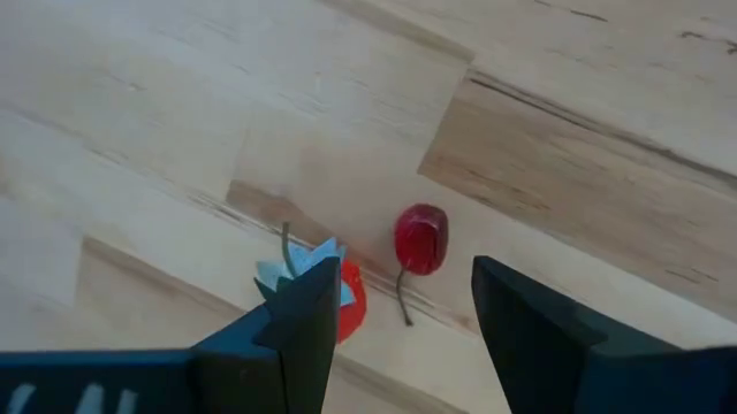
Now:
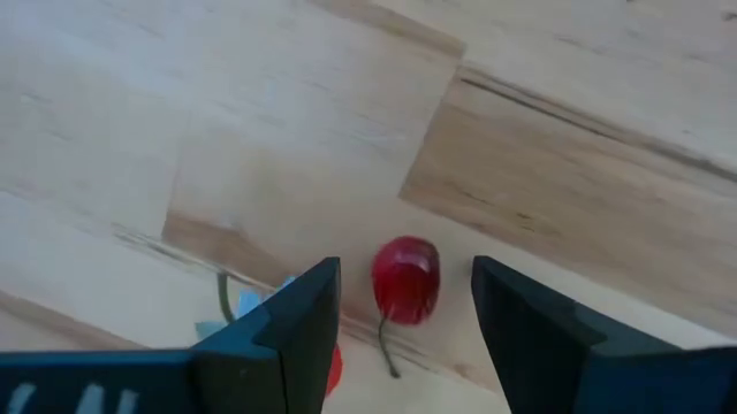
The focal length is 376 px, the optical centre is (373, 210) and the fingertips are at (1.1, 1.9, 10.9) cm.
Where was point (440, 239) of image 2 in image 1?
[449, 207]
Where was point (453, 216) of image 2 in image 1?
[461, 190]
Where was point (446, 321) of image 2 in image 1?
[451, 274]
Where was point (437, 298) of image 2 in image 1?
[445, 253]
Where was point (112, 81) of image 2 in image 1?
[195, 75]
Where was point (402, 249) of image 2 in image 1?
[419, 213]
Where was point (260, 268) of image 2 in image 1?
[303, 228]
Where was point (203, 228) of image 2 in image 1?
[258, 194]
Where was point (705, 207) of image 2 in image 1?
[666, 188]
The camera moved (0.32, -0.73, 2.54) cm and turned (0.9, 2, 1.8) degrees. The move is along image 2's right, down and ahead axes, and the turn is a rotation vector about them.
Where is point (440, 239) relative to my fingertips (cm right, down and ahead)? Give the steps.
Match in image 1: (449, 207)
Lens distortion: small
With the camera's turn undone = (449, 207) rotated by (-0.9, -2, -1.8) degrees = (435, 211)
Parallax in y = 211 - 239 = -28 px
Pixels from centre = 211 - 210 = 1 px
Depth = (focal length · move down - pixels from centre · move ahead) / parallax = (376 · (-0.73) - 1 · 2.54) / (-28) = (-274.48 - 2.54) / (-28) = -277.02 / (-28) = 9.9 cm
Right of the camera = (x - centre x) · depth / focal length = (440 - 373) · 9.9 / 376 = 1.8 cm
Down from the camera = (y - centre y) · depth / focal length = (239 - 210) · 9.9 / 376 = 0.8 cm
From the fingertips = (right, down, depth) - fingertips = (1.8, 0.8, 9.9) - (1.1, 1.9, 10.9) = (0.7, -1.1, -1.0) cm
Would the fingertips close on that exact spot? maybe
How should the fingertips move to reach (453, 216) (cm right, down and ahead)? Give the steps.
Match in image 1: (461, 190)
Lens distortion: small
With the camera's turn undone = (461, 190) rotated by (-0.9, -2, -1.8) degrees = (447, 194)
Parallax in y = 194 - 216 = -22 px
Pixels from centre = 194 - 210 = -16 px
Depth = (focal length · move down - pixels from centre · move ahead) / parallax = (376 · (-0.73) - (-16) · 2.54) / (-22) = (-274.48 - (-40.64)) / (-22) = -233.84 / (-22) = 10.6 cm
Right of the camera = (x - centre x) · depth / focal length = (453 - 373) · 10.6 / 376 = 2.3 cm
Down from the camera = (y - centre y) · depth / focal length = (216 - 210) · 10.6 / 376 = 0.2 cm
From the fingertips = (right, down, depth) - fingertips = (2.3, 0.2, 10.6) - (1.1, 1.9, 10.9) = (1.2, -1.7, -0.3) cm
Would the fingertips close on that exact spot? maybe
